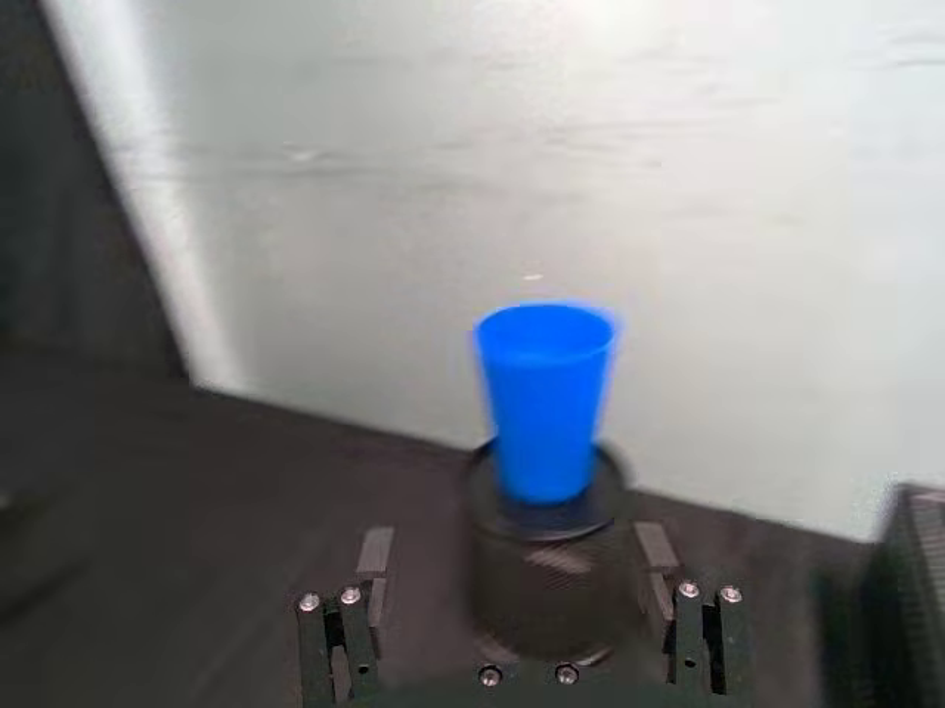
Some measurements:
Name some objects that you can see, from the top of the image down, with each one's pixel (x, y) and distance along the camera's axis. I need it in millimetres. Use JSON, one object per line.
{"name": "blue plastic cup", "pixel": [545, 366], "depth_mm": 234}
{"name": "black mesh cylinder", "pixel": [555, 583], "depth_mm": 269}

